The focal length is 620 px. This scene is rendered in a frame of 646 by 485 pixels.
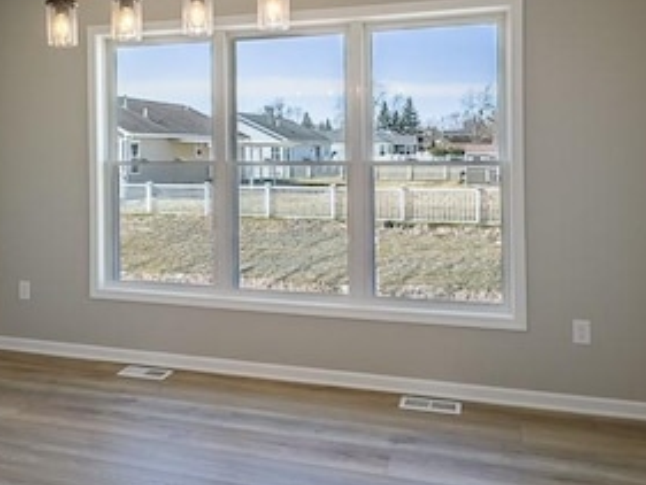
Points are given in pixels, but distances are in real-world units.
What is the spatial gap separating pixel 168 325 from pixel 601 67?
2.94m

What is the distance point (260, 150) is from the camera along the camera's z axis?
3895 millimetres

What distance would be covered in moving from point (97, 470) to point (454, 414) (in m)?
1.79

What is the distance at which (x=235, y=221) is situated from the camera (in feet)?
13.2

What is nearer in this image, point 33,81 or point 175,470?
point 175,470

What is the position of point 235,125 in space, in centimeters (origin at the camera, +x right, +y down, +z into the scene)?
(-57, -77, 390)

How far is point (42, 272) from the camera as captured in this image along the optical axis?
4.22 metres

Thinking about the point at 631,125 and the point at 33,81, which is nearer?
the point at 631,125

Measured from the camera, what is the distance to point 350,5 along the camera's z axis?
348 cm

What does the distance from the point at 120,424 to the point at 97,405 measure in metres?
0.30

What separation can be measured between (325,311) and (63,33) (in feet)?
7.29

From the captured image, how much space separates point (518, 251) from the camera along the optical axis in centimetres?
353

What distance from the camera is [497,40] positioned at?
3459mm

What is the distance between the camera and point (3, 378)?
12.7 feet

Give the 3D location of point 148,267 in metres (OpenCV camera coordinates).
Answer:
(-1.19, 0.14, 4.18)

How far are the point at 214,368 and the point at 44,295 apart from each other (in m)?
1.31

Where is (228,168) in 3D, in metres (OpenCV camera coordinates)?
(-0.62, -0.49, 3.94)

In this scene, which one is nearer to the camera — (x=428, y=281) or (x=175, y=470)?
(x=175, y=470)

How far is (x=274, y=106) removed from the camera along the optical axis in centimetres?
381

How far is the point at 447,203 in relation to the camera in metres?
3.68

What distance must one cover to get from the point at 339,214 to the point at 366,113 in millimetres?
637
